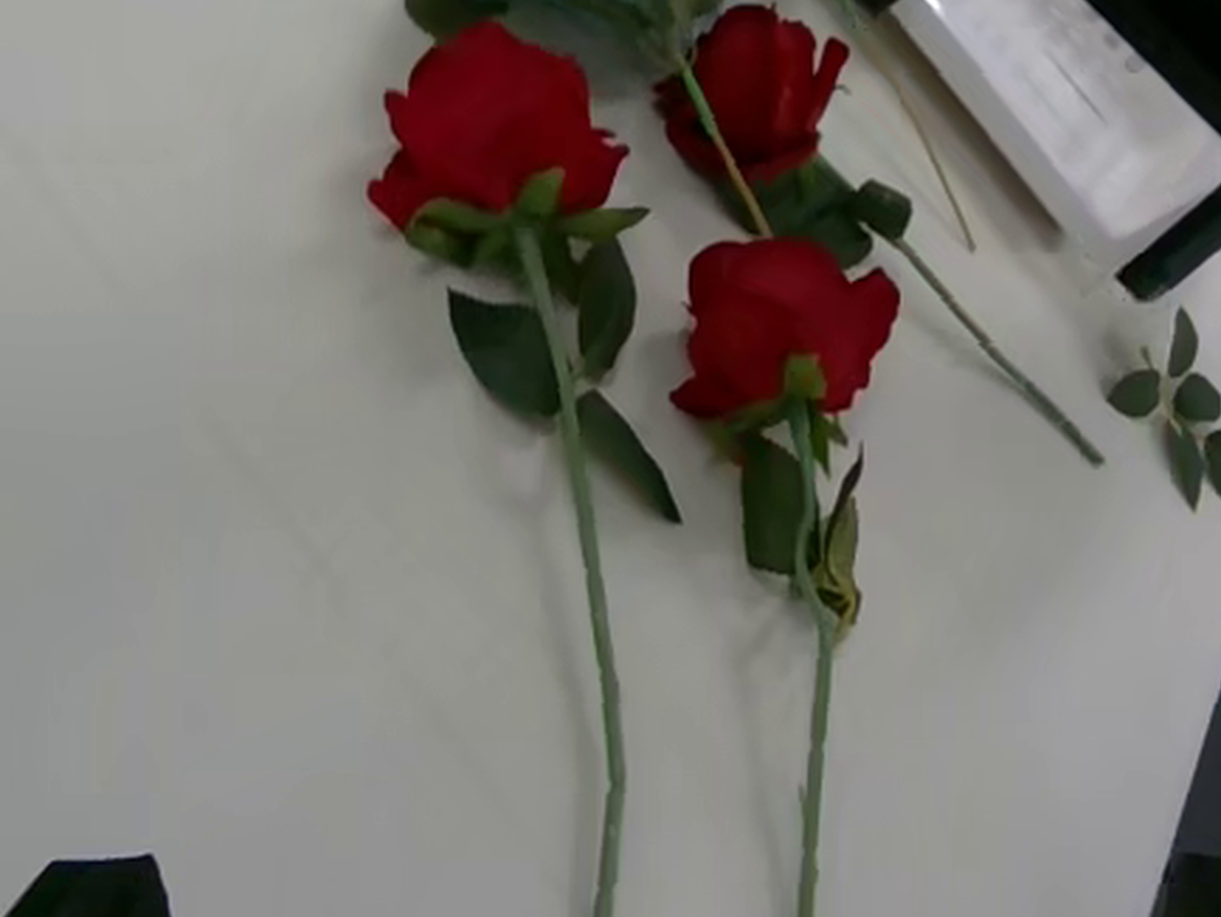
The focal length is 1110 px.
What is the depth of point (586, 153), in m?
0.368
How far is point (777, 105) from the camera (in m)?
0.480
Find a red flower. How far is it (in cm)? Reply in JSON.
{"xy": [746, 316], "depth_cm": 39.8}
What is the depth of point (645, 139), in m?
0.494
